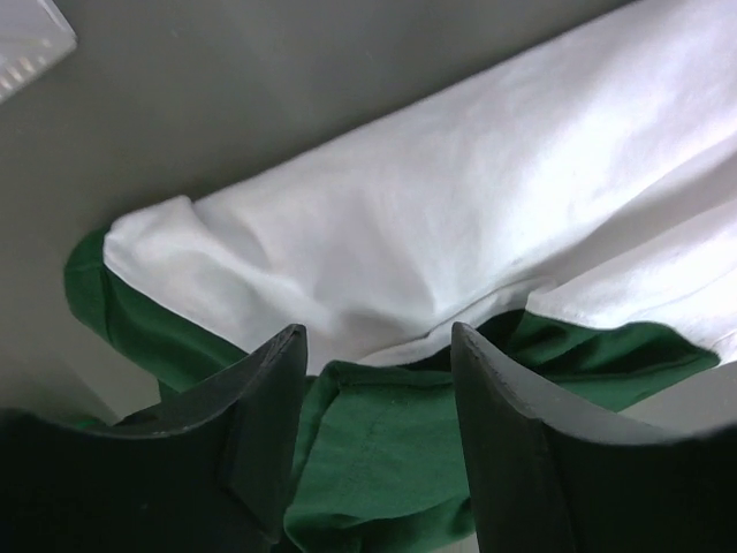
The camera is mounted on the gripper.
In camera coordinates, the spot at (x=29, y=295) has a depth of 225mm.
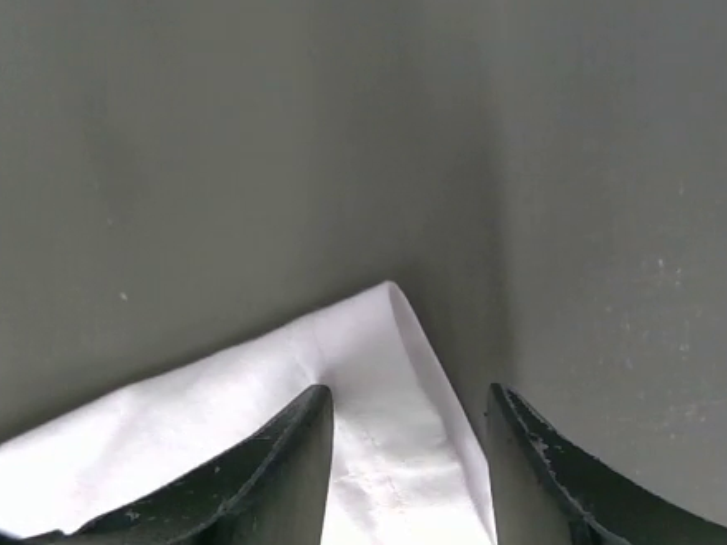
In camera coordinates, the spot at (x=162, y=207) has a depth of 158mm.
